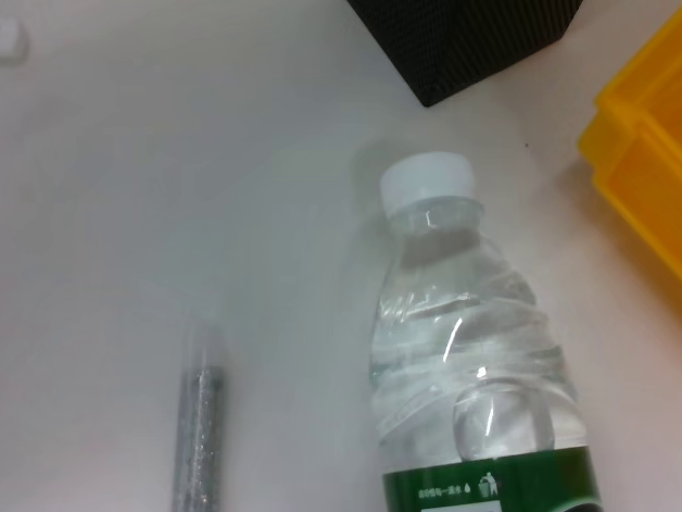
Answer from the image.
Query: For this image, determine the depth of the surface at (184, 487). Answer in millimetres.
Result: 211 millimetres
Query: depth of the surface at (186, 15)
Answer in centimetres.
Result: 27.8 centimetres
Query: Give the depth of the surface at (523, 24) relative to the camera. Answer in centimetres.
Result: 24.7 centimetres
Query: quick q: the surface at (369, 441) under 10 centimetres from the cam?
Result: no
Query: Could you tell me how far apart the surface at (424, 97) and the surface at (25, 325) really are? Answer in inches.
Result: 6.7 inches
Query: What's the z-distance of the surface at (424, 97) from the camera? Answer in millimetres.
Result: 262 millimetres
